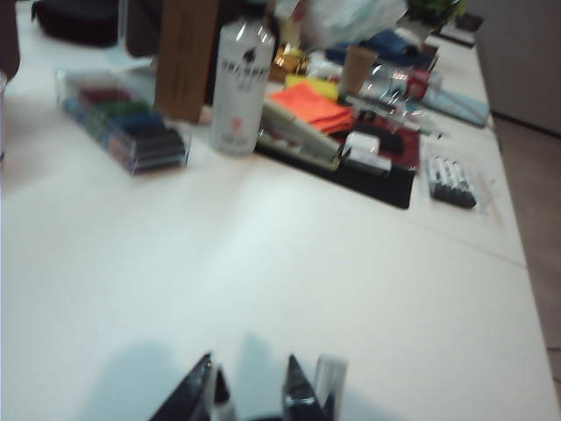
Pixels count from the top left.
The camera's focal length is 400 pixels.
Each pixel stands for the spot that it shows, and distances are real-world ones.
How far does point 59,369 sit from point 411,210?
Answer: 44.8 centimeters
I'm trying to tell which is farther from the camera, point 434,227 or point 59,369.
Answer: point 434,227
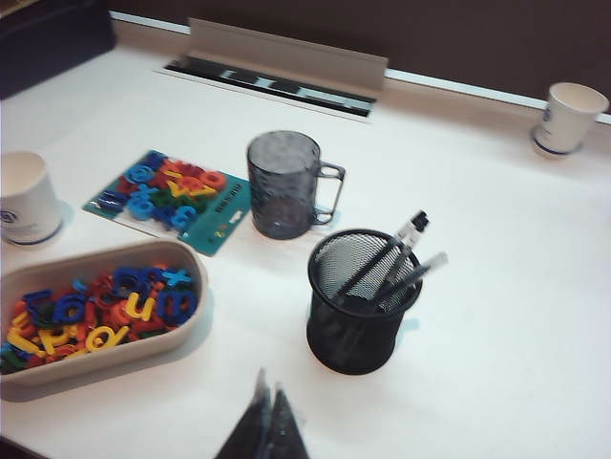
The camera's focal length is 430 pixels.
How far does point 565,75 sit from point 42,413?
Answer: 77.2 centimeters
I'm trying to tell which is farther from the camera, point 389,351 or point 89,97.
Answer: point 89,97
